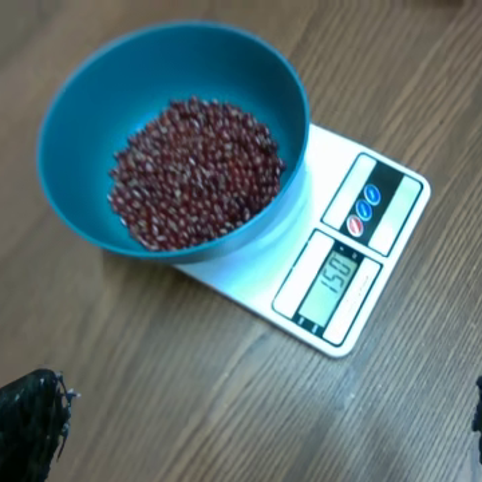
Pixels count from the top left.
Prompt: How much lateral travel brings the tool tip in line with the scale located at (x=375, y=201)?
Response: Right 7 centimetres.

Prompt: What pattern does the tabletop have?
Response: The tabletop has a brown wood grain pattern.

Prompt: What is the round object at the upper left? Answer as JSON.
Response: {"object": "bowl"}

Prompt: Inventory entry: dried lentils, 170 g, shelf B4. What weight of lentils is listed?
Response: The listed weight of lentils is 170 g.

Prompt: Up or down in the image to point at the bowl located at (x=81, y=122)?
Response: Up.

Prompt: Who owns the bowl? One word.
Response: Unknown

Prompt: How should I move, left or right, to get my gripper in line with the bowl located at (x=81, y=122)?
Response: Left.

